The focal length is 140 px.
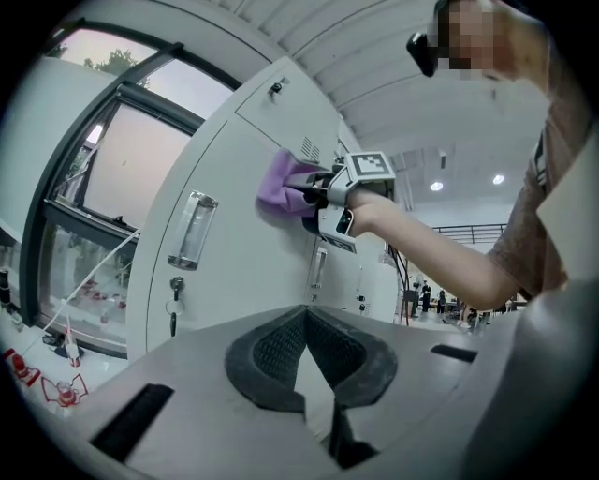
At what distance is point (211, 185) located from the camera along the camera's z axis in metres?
0.185

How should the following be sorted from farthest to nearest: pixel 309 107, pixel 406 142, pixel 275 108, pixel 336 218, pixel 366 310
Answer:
pixel 406 142
pixel 366 310
pixel 309 107
pixel 275 108
pixel 336 218

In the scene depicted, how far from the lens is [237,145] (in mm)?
211

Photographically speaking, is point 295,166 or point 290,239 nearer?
point 295,166

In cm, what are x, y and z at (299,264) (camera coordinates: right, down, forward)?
(-0.3, 5.8, 31.2)

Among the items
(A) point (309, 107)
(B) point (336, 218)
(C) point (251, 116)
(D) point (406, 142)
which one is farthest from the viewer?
(D) point (406, 142)

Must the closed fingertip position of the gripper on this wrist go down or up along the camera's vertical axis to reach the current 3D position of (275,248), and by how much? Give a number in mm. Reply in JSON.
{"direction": "up", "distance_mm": 34}

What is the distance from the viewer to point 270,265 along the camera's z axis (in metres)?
0.257

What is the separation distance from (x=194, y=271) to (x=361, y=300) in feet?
1.855

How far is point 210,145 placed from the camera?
0.178m

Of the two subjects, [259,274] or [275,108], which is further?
[275,108]

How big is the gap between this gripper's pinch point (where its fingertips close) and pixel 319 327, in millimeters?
25

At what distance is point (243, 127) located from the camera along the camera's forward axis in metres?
0.217

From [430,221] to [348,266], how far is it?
6333 millimetres

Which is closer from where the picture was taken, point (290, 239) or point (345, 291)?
point (290, 239)

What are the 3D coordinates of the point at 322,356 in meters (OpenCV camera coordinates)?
(0.015, 0.084, 0.083)

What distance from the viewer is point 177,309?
5.69 inches

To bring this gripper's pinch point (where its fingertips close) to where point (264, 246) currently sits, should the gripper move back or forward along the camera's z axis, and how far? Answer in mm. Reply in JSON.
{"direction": "forward", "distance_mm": 140}

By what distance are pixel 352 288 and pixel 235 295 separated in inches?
16.84

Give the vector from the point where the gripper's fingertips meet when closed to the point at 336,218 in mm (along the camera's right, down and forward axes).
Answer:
(42, -82, 87)

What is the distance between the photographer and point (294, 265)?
300mm

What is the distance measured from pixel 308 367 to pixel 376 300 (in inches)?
23.32

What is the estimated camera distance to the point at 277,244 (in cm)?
27.1

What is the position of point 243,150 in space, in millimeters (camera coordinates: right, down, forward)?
(-103, -159, 220)

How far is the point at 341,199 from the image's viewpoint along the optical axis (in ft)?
0.629

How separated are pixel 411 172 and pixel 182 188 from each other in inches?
216.00

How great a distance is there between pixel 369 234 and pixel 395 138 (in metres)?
1.460
